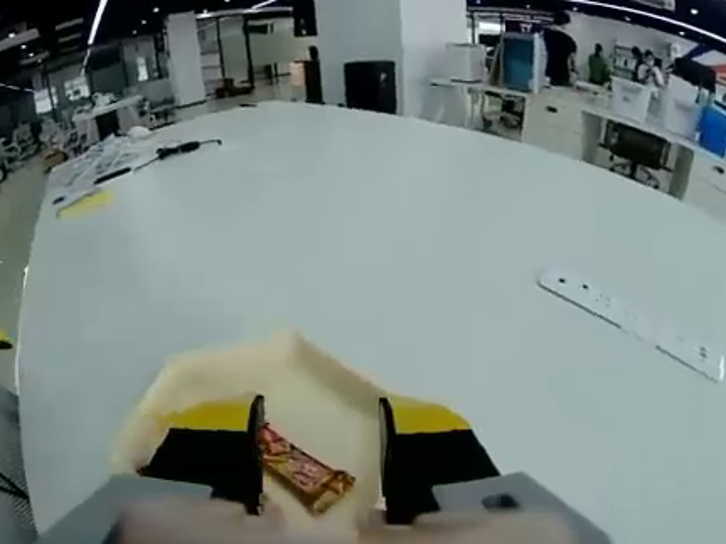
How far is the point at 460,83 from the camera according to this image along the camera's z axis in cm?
216.5

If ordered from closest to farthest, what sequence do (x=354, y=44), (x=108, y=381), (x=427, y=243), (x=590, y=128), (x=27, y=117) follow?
(x=108, y=381)
(x=427, y=243)
(x=590, y=128)
(x=354, y=44)
(x=27, y=117)

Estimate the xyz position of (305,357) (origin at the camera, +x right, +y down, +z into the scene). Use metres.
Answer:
(-0.048, 0.074, 0.297)

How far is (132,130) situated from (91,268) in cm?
103.4

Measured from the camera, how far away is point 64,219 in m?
0.592

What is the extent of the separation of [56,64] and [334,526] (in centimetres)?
750.7

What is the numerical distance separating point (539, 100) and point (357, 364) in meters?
2.199

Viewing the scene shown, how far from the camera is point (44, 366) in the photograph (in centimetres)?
27.7

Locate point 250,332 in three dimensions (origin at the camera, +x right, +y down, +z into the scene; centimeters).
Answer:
(-11.4, 6.4, 34.9)

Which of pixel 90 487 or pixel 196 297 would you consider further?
pixel 196 297

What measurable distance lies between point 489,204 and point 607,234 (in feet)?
0.718

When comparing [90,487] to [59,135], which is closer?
[90,487]

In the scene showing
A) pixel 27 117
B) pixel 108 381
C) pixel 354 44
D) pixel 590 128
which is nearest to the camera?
pixel 108 381

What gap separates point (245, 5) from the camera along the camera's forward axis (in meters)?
4.977

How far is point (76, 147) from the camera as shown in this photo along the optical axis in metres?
3.649

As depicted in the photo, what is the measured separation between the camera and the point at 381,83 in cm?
243.3

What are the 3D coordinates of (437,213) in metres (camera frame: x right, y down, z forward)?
(0.119, -0.092, 0.555)

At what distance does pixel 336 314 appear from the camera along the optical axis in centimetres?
37.4

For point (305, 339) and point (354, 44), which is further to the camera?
point (354, 44)

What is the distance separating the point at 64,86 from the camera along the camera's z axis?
13.298ft

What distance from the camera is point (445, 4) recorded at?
7.917 feet

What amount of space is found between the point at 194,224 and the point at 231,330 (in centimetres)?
27.9

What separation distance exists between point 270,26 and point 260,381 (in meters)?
6.929
